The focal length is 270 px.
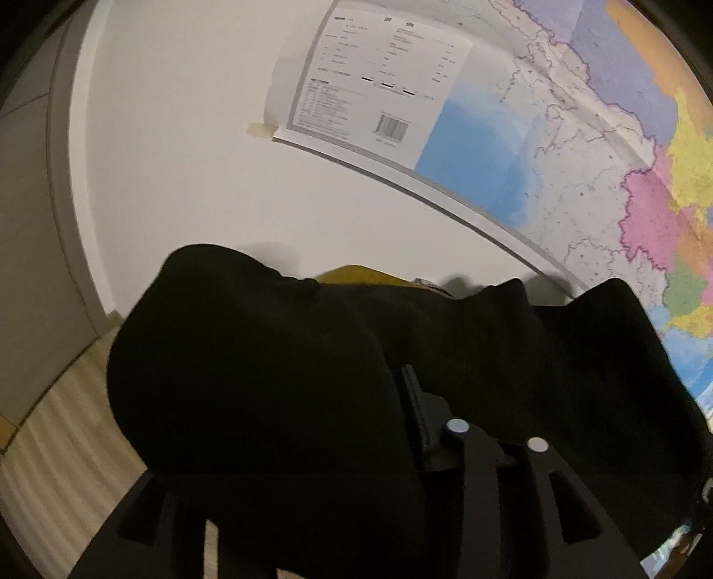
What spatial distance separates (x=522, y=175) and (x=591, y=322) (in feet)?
0.446

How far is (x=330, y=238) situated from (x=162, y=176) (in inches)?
12.14

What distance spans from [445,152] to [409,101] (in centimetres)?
5.3

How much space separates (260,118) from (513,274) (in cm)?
30.0

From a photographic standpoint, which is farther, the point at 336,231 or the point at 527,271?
the point at 336,231

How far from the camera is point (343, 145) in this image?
221mm

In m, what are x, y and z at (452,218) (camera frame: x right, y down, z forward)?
(0.085, -0.077, 0.226)

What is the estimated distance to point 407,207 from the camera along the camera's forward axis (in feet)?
0.771

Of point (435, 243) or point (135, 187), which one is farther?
point (135, 187)

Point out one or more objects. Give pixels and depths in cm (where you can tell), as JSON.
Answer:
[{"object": "black garment", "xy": [276, 378]}, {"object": "large coloured wall map", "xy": [557, 134], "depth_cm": 14.4}]

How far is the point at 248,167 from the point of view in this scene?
26.5 centimetres

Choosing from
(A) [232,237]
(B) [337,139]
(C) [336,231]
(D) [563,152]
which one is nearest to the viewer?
(D) [563,152]

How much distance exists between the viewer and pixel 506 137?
166mm

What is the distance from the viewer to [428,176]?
0.212m

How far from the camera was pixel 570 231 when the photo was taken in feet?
0.603

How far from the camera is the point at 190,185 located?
0.308 m

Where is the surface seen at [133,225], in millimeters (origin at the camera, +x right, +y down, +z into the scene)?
(-473, -170, 419)

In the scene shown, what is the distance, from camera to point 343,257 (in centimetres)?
29.0
